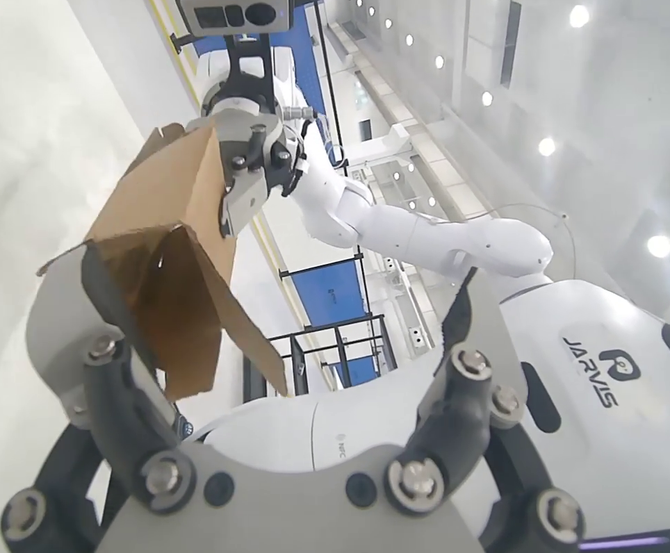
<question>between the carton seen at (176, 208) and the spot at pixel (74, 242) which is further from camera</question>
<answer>the spot at pixel (74, 242)</answer>
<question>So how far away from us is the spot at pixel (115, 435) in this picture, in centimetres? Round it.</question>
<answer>6 cm</answer>
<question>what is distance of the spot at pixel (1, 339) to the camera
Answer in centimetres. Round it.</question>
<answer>24 cm</answer>
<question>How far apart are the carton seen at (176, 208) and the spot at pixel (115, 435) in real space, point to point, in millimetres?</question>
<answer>84 mm</answer>
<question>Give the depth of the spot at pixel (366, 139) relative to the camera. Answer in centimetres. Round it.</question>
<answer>606 cm</answer>
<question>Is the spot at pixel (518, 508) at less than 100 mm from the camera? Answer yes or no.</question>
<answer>yes</answer>
